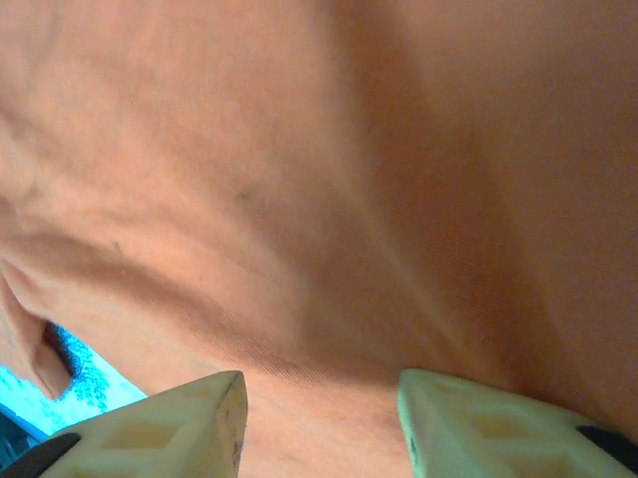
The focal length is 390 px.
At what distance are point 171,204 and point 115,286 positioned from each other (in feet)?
0.146

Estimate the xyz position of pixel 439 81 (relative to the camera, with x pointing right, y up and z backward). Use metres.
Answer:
(0.019, 0.026, -0.063)

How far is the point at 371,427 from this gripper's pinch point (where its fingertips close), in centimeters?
1.8

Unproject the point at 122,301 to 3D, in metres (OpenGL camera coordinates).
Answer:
(-0.067, -0.021, -0.130)

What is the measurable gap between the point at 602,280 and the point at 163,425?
0.260 feet

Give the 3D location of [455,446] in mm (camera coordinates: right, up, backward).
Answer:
(22, -34, -64)

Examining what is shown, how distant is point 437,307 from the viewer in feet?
0.252

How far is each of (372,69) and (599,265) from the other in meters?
0.049

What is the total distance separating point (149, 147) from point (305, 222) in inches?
2.03

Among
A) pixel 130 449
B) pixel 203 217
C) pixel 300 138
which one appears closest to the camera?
pixel 130 449

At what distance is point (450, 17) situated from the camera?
6.1cm

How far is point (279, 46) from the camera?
0.077 metres

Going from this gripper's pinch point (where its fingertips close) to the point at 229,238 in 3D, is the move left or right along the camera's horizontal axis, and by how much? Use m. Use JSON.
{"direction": "left", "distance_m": 0.025}

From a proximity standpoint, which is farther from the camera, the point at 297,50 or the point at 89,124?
the point at 89,124

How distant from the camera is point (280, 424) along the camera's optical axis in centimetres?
11.8

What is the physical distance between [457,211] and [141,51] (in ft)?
0.278

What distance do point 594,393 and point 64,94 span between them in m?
0.153

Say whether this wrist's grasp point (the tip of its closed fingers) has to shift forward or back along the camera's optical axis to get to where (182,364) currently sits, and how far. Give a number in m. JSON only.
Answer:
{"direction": "forward", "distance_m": 0.040}

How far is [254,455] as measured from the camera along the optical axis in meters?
0.135

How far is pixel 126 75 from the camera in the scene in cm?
10.2

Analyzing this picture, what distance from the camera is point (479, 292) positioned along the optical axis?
0.072 m

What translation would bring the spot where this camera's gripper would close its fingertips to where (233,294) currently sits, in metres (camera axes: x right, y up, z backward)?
(-0.025, 0.020, -0.013)

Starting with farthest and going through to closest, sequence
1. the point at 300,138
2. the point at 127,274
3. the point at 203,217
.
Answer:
the point at 127,274 > the point at 203,217 > the point at 300,138

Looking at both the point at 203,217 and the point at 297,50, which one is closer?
the point at 297,50

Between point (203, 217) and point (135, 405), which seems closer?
point (135, 405)

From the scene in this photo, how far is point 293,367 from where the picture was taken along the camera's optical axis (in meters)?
0.097

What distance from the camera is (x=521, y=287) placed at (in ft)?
0.225
